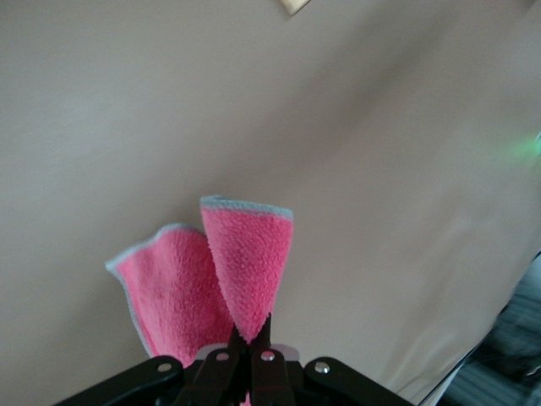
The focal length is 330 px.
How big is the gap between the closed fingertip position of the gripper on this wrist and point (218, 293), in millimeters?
120

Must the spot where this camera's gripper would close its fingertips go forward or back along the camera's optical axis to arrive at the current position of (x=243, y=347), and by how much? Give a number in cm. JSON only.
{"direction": "back", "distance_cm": 3.7}

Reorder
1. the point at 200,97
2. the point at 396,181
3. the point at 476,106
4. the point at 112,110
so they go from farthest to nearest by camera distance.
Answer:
the point at 476,106 > the point at 396,181 > the point at 200,97 > the point at 112,110

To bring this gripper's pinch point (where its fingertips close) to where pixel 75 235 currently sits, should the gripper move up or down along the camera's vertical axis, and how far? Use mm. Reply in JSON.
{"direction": "up", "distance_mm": 24}

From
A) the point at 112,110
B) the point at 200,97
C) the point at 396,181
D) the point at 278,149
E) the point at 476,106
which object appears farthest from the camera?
the point at 476,106

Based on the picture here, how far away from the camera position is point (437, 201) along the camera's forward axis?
696mm

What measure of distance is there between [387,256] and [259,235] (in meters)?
0.561

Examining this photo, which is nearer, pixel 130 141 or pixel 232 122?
pixel 130 141

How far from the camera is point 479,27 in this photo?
694mm

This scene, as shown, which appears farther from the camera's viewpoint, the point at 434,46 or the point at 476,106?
the point at 476,106

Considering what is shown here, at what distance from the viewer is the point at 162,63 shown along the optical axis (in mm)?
448

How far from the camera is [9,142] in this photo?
388 mm

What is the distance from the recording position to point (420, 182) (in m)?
0.670

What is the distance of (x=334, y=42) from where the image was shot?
21.78 inches

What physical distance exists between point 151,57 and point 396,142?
0.452 m

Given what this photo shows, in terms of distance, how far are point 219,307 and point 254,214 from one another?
0.149 metres

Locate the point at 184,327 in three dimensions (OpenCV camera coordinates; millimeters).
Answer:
(-73, 99, 268)

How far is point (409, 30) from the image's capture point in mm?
616

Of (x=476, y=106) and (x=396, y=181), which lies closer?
(x=396, y=181)

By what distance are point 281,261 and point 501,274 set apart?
89.1 centimetres

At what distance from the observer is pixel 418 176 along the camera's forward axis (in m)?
0.666

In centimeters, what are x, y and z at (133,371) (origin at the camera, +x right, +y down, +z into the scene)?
(-4.5, 5.3, 10.5)

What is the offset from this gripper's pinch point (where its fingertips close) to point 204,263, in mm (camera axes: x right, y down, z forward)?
(-63, -2, 186)

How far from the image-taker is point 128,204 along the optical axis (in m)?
0.449

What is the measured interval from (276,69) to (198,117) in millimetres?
151

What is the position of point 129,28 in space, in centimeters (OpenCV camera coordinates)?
(-18.9, -23.5, 42.8)

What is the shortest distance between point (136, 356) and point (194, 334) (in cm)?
28.7
